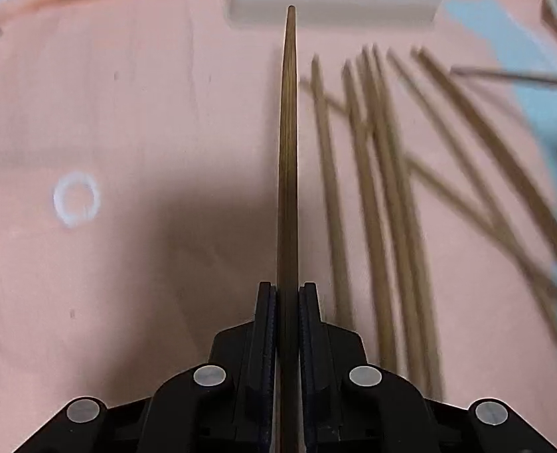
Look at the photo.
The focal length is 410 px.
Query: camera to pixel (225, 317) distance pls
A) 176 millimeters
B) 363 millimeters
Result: A)
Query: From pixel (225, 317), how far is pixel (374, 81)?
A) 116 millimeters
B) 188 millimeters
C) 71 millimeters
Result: B)
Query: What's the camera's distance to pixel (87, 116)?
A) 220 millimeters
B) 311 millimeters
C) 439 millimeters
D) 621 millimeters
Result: A)
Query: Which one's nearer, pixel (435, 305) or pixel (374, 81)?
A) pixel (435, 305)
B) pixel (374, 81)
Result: A)
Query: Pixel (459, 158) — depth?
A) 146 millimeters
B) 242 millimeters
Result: B)
